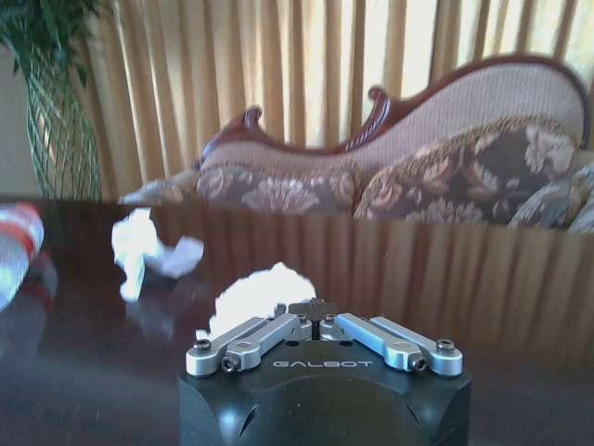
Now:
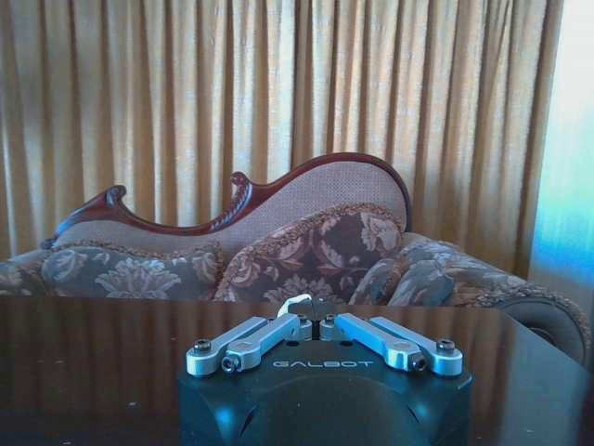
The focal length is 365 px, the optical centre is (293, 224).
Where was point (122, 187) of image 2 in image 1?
[259, 108]
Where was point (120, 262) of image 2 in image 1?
[261, 182]
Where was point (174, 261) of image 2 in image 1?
[311, 181]
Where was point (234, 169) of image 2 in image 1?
[366, 84]
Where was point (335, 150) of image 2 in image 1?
[487, 53]
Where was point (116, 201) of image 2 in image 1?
[253, 122]
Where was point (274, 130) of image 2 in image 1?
[412, 35]
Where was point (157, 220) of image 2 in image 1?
[286, 142]
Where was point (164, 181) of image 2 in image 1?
[293, 101]
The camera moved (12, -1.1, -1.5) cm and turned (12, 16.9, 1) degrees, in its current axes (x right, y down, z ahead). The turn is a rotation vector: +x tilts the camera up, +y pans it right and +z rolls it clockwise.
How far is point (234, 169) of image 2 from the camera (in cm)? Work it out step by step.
Same point in image 1: (366, 84)
Lens distortion: small
Without the rotation = (366, 84) rotated by (-12, -16.9, -1) degrees = (254, 168)
Disparity in x = 254 - 234 = 20 px
Pixels from centre = 254 - 293 = -39 px
Depth = (focal length * move right - pixels from centre * move ahead) / disparity = (365 * 12 - (-39) * (-1.5)) / 20 = (4380 - 58.5) / 20 = 4321.5 / 20 = 216.1 cm
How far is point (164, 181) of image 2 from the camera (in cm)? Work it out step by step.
Same point in image 1: (293, 101)
Lens distortion: small
Without the rotation = (293, 101) rotated by (-12, -16.9, -1) degrees = (183, 180)
Disparity in x = 183 - 164 = 19 px
Pixels from centre = 183 - 293 = -110 px
Depth = (focal length * move right - pixels from centre * move ahead) / disparity = (365 * 12 - (-110) * (-1.5)) / 19 = (4380 - 165) / 19 = 4215 / 19 = 221.8 cm
